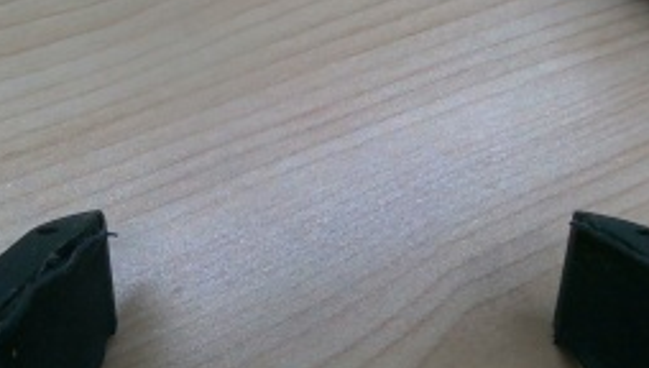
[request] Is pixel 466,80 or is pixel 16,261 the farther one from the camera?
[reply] pixel 466,80
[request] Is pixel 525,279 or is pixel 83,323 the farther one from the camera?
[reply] pixel 525,279
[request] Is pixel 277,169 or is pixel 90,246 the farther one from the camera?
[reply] pixel 277,169
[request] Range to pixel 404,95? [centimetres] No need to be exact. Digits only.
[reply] 13
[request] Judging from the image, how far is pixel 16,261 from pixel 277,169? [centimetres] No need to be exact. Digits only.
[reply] 6
